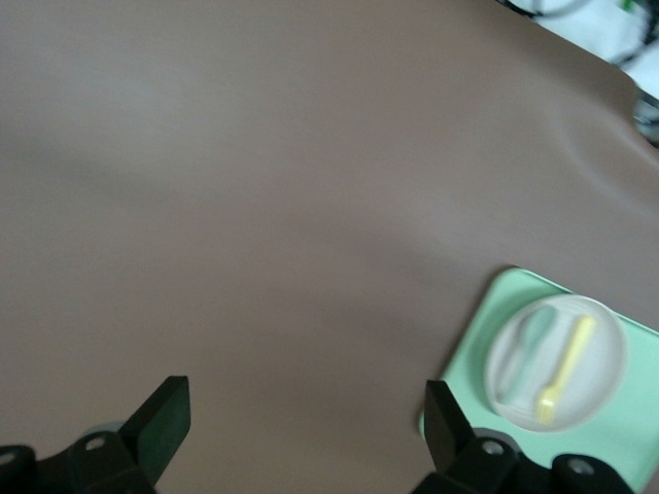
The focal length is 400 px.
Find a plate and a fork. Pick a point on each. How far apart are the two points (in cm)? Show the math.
Plate: pixel (595, 378), depth ≈ 53.9 cm
Fork: pixel (548, 400), depth ≈ 53.4 cm
Gap across the image ≈ 7.3 cm
Depth gap = 53.9 - 53.4 = 0.5 cm
Distance = √(gap across the image² + depth gap²) = √(7.3² + 0.5²) = 7.3 cm
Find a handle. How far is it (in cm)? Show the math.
Location: (584, 326)
Opposite edges: (555, 385), (590, 316)
Span in pixels = √((590 - 555)² + (385 - 316)²) = 77 px
Physical span ≈ 10.3 cm
Distance = focal length · physical span / span in pixels = 400 · 10.3 / 77 = 53.5 cm
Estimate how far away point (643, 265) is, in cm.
53.9
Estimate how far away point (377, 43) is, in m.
0.443
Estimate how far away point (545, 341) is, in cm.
52.1
